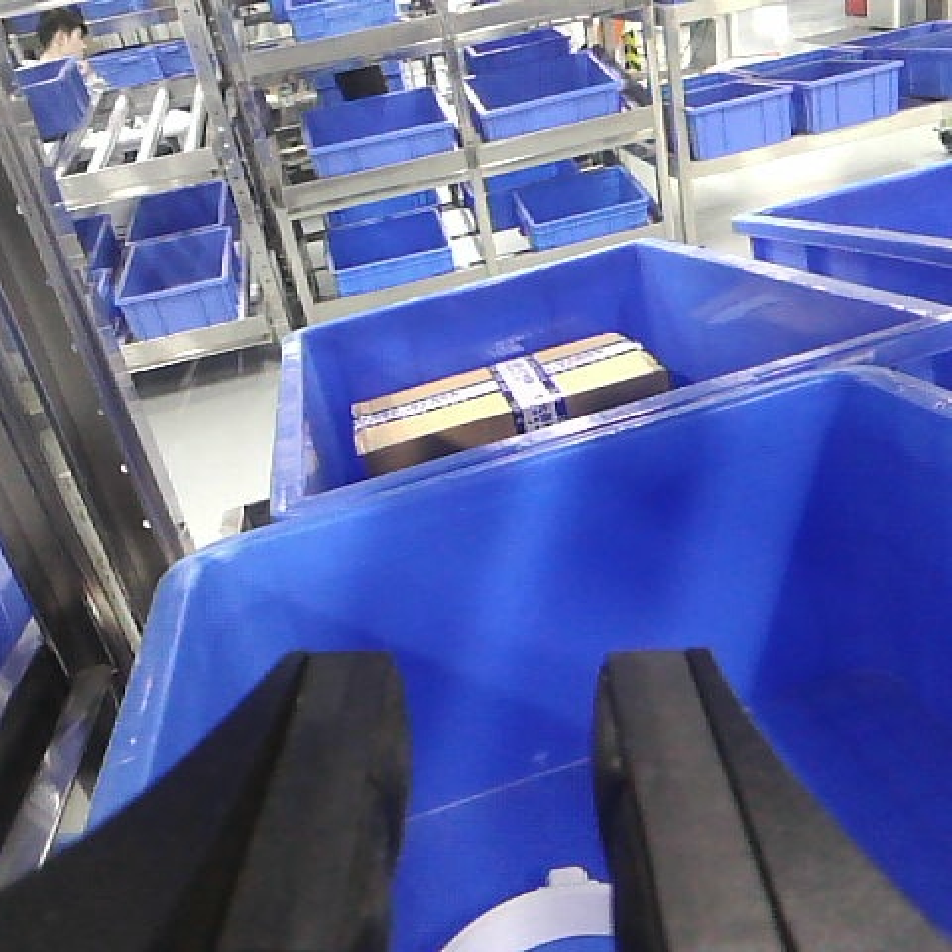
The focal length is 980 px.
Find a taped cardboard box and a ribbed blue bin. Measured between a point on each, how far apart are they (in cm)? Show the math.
Taped cardboard box: pixel (475, 407), depth ≈ 77.3 cm
Ribbed blue bin: pixel (720, 318), depth ≈ 73.0 cm
Gap in the image plane ≈ 19.4 cm
Depth gap = 77.3 - 73.0 = 4.3 cm
Straight-line distance = sqrt(gap in the image plane^2 + depth gap^2) = sqrt(19.4^2 + 4.3^2) = 19.9 cm
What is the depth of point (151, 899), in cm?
6.9
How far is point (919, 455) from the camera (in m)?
0.394
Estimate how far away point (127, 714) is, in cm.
30.1
